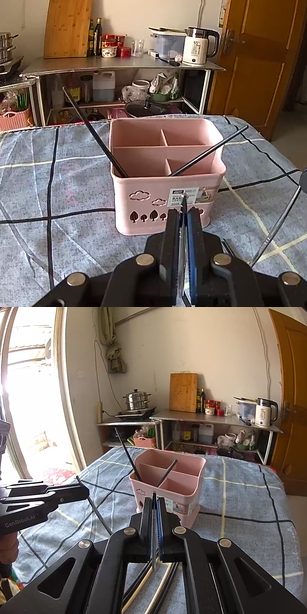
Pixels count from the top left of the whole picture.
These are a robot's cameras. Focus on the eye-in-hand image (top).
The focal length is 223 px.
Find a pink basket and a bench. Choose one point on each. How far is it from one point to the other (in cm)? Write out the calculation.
Pink basket: at (166, 184), depth: about 26.9 cm
Bench: at (15, 198), depth: about 30.7 cm
Offset in the image plane: about 27.7 cm
Depth offset = 30.7 - 26.9 = 3.8 cm
Total distance = sqrt(offset in the image plane^2 + depth offset^2) = sqrt(27.7^2 + 3.8^2) = 28.0 cm
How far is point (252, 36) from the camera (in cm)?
135.4
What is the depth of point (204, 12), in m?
1.47
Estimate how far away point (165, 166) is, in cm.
30.7
